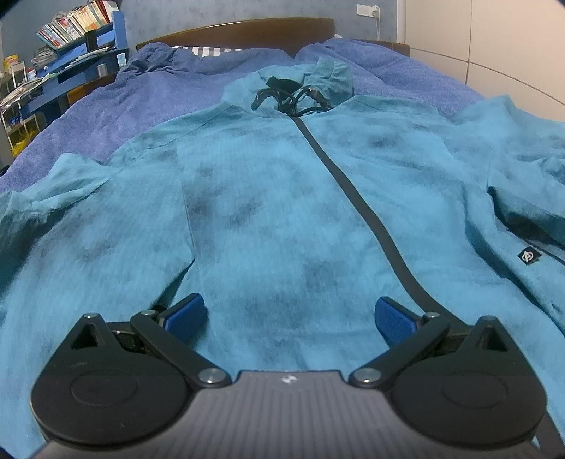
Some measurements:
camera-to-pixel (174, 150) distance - 20.0 inches
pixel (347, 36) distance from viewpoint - 69.3 inches
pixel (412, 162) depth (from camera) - 17.1 inches
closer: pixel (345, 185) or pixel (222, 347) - pixel (222, 347)
